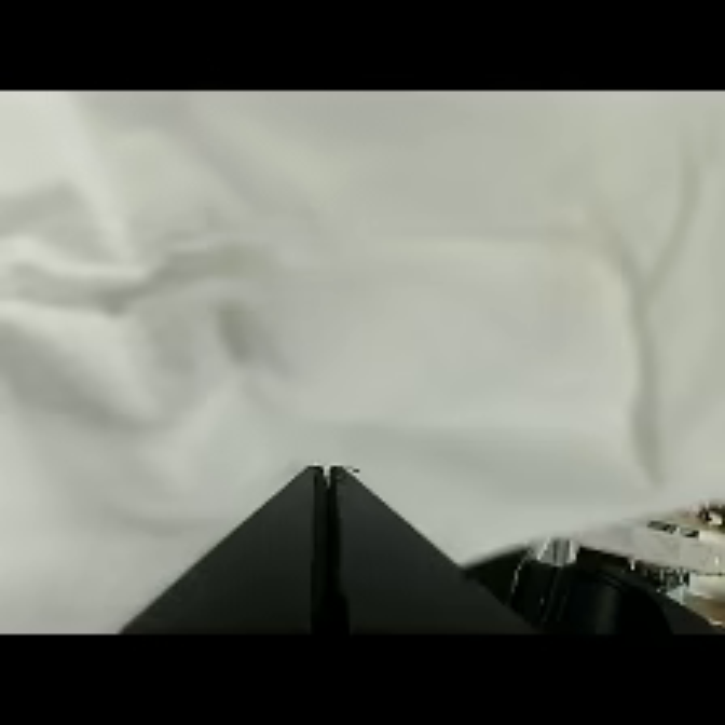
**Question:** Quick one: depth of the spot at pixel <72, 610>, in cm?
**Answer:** The camera is 24.7 centimetres from the spot at pixel <72, 610>.

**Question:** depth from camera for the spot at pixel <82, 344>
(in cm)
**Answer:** That's 23.7 centimetres.

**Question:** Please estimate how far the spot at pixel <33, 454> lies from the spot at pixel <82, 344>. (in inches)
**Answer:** Best guess: 1.4 inches.

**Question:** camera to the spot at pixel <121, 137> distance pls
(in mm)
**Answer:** That's 237 millimetres.

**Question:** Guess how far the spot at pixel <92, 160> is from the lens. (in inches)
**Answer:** Depth: 9.0 inches.

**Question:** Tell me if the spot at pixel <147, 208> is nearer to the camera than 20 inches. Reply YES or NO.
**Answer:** YES

